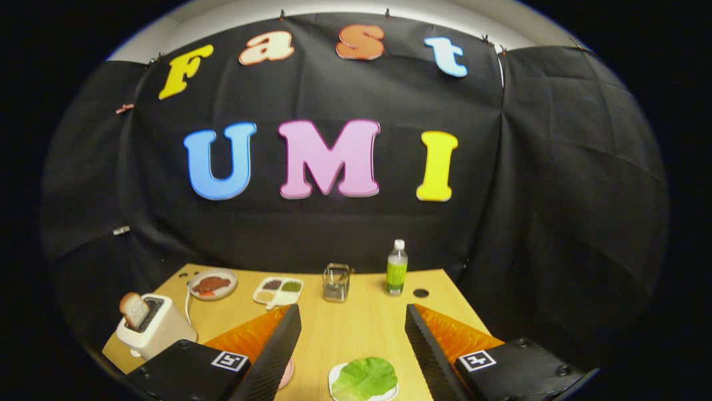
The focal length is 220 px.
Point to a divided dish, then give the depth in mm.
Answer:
[278, 290], 634 mm

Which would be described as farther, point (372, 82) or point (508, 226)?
point (508, 226)

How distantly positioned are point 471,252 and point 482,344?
1.074 meters

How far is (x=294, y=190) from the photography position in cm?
77.9

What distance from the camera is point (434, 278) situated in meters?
0.732

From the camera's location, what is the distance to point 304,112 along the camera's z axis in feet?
2.368

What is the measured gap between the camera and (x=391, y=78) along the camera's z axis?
721 mm

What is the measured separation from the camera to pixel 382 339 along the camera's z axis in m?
0.444

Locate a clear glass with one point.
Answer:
[337, 283]

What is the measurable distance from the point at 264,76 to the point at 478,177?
1.013 metres

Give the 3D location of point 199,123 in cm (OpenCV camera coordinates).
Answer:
(-62.7, -38.0, 66.8)

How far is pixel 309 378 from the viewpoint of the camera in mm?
308

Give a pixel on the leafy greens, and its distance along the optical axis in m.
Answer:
(365,378), 0.303 m

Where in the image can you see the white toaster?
(159,330)

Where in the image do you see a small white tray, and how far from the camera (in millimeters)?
(335, 375), 317 millimeters

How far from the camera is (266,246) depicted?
31.96 inches

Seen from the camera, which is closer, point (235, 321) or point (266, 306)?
point (235, 321)

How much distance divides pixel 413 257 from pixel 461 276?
0.390m

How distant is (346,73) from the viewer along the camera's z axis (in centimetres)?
70.1

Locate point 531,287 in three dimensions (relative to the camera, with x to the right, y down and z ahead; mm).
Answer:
(725, 382, 608)

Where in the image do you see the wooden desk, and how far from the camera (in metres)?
(358, 320), 0.526 metres

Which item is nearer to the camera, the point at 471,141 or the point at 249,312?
the point at 249,312

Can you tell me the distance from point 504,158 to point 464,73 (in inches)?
18.68
